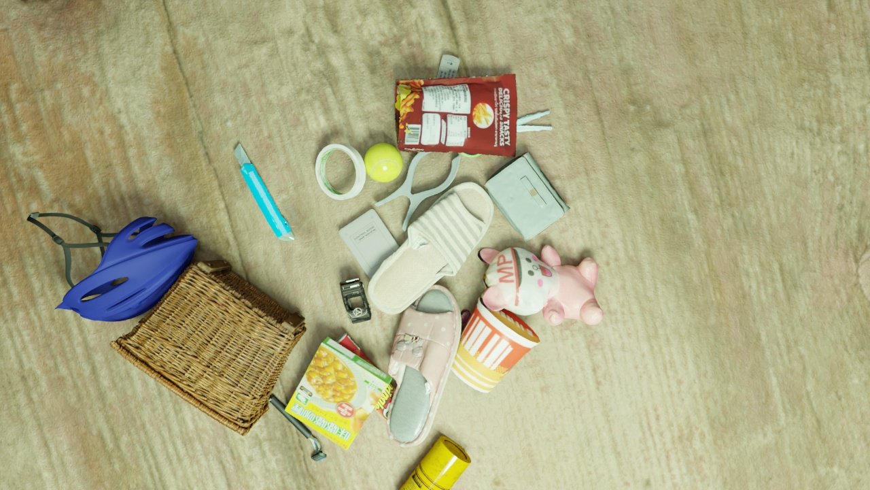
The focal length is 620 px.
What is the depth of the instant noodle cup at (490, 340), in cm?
106.1
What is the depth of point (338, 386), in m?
1.049
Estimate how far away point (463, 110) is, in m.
1.002
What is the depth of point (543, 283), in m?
1.018
